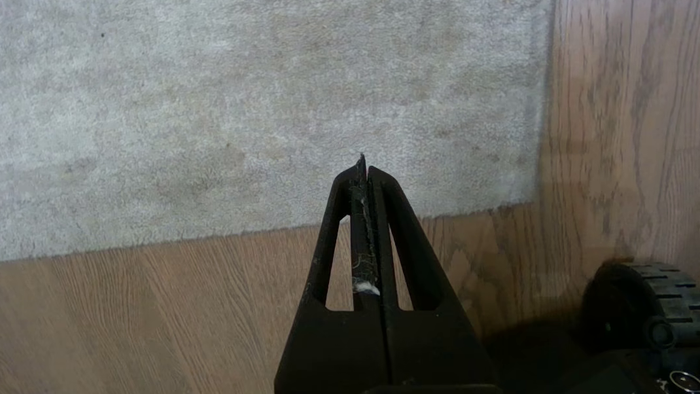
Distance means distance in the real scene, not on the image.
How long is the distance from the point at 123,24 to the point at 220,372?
47.5 centimetres

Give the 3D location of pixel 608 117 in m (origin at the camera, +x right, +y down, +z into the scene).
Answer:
(0.276, -0.085, 0.465)

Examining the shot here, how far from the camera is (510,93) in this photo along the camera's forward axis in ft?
1.442

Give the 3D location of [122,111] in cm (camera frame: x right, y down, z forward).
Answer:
(-24.6, -9.2, 44.2)

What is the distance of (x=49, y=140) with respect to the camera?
0.457 m

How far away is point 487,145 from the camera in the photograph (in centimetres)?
45.8

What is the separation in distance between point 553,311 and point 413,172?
0.934ft

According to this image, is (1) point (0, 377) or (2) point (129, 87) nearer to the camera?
(2) point (129, 87)

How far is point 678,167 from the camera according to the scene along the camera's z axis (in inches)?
19.27

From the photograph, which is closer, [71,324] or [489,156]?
[489,156]

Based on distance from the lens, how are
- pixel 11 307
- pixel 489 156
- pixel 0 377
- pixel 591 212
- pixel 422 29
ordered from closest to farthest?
pixel 422 29 → pixel 489 156 → pixel 591 212 → pixel 11 307 → pixel 0 377

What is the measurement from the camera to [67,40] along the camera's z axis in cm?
41.2

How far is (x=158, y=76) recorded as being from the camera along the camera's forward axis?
42.8cm

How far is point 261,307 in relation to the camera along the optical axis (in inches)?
21.98

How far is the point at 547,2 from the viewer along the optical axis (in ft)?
1.354

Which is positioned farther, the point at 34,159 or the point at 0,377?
the point at 0,377

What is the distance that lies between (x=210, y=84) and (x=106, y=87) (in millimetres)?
111

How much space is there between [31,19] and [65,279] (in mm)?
330

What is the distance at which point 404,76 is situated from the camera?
1.424 feet

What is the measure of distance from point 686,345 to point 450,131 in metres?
0.304

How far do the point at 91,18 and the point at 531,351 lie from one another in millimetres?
612

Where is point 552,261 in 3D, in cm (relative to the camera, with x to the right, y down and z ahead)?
(25.2, 8.1, 53.7)

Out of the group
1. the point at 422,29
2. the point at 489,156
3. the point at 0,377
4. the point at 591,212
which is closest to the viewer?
the point at 422,29
